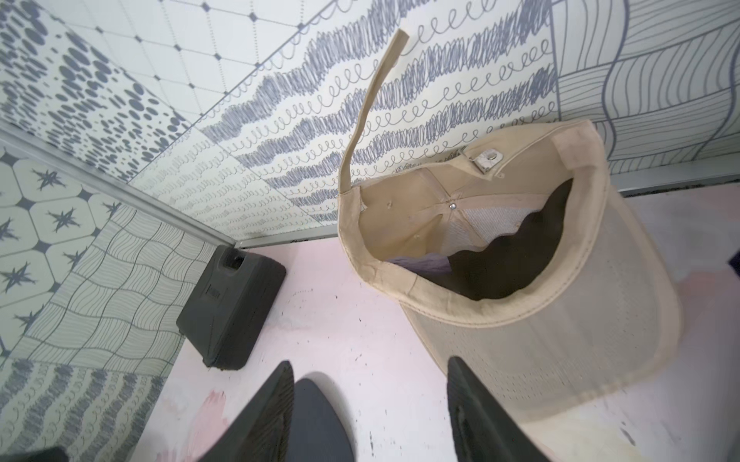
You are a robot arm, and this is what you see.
Relative to the strap near (365, 109), the black case near (232, 308) is on the left in the image.
The strap near (365, 109) is the target; the vertical direction the black case near (232, 308) needs to travel in the image is up.
